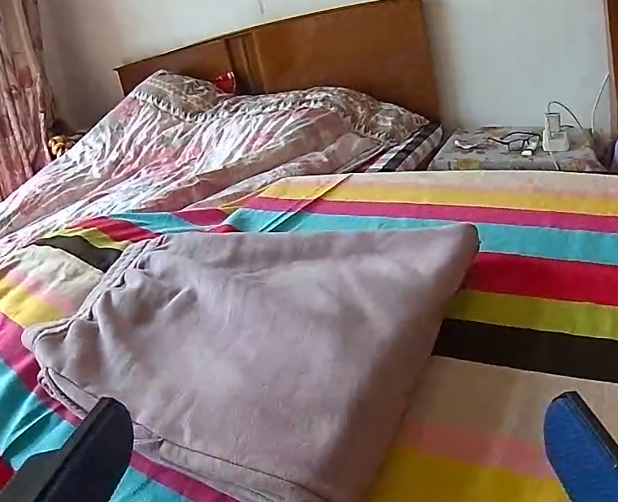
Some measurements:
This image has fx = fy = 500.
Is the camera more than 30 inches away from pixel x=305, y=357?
No
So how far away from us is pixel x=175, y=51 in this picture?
Around 208.4 centimetres
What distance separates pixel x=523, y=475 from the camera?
Around 23.3 centimetres
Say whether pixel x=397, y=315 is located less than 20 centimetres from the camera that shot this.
No
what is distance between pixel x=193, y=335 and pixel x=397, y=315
Around 15.0 centimetres
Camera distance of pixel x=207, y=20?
Around 200.3 centimetres
